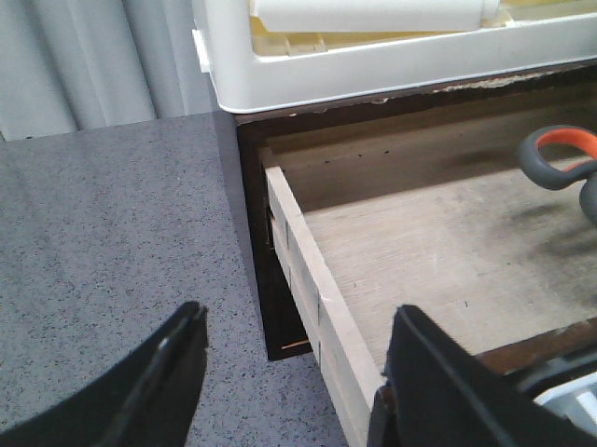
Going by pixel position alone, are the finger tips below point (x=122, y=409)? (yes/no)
No.
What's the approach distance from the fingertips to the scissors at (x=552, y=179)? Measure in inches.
5 inches.
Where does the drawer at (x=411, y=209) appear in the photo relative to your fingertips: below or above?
Above.
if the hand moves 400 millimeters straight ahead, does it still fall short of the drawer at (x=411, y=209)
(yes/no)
No.
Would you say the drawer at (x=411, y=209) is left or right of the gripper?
Right.
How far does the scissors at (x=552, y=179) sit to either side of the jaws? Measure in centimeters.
Right 14 centimeters.
